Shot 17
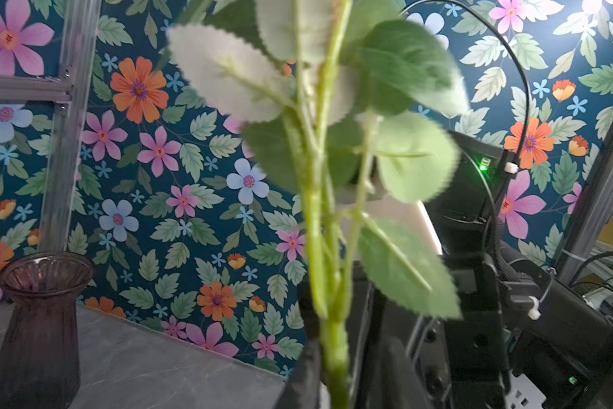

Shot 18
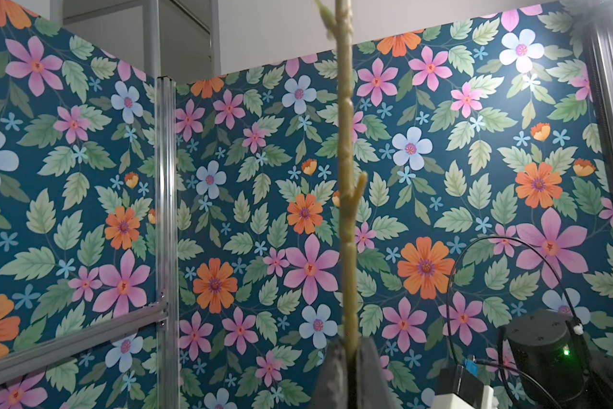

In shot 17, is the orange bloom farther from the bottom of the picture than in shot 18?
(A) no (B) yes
B
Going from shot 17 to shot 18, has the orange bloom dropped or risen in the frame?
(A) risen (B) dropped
B
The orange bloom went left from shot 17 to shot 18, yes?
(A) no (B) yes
A
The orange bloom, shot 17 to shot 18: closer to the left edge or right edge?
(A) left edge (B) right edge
B
